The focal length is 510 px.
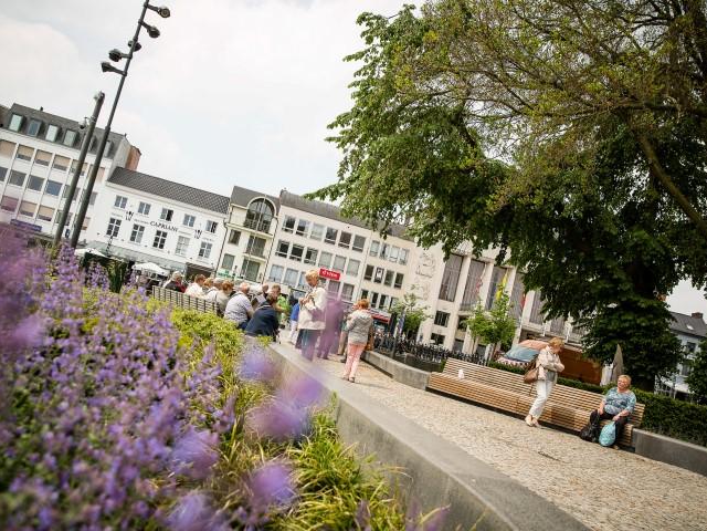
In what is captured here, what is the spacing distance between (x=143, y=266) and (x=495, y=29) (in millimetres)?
28152

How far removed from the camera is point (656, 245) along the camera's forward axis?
610 inches

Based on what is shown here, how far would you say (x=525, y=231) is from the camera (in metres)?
16.9

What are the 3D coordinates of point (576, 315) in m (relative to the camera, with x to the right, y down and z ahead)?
(8.18, 1.85, 19.10)

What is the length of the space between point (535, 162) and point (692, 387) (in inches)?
270

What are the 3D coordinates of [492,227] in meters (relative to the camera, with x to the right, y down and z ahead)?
(4.60, -1.26, 17.19)

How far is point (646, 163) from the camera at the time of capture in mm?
17050

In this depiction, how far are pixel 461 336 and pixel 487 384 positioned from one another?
146 feet

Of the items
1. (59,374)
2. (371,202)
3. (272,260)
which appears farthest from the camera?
(272,260)

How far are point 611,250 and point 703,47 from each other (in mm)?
6187

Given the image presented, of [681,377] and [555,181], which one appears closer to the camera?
[555,181]

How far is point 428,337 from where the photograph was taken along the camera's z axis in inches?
2214

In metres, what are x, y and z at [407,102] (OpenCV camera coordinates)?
(1.51, -4.60, 14.56)

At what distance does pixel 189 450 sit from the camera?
98.4 inches

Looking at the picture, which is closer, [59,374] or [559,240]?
[59,374]

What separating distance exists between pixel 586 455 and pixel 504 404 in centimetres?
370

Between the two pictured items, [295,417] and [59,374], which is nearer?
[59,374]

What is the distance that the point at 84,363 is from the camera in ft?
7.79

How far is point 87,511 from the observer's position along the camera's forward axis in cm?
133

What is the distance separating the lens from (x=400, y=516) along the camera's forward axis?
2646 mm

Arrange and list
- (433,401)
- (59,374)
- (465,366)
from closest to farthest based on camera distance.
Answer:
(59,374) → (433,401) → (465,366)

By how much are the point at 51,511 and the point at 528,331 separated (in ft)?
191

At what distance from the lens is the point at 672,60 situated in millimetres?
12867
